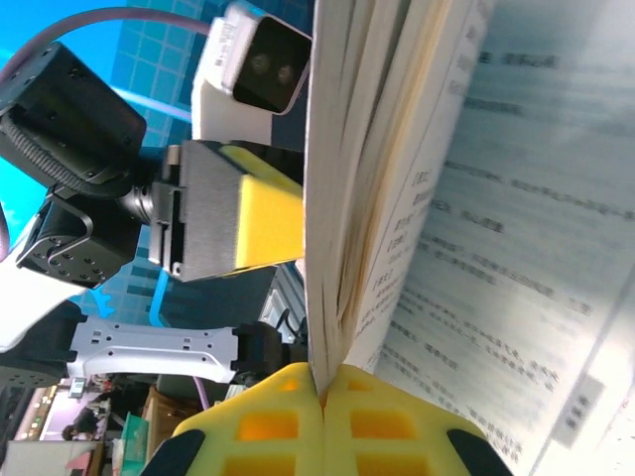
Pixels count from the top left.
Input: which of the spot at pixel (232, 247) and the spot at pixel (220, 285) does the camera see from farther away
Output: The spot at pixel (220, 285) is further away.
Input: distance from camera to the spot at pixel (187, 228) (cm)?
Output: About 15.9 cm from the camera.
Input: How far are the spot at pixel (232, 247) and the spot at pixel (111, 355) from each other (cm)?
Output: Straight line: 40.5 cm.
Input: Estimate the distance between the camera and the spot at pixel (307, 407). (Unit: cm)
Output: Approximately 7.0 cm.
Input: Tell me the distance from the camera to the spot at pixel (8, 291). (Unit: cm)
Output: It's roughly 31.3 cm from the lens.
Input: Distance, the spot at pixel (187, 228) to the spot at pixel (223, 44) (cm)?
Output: About 9.9 cm apart.
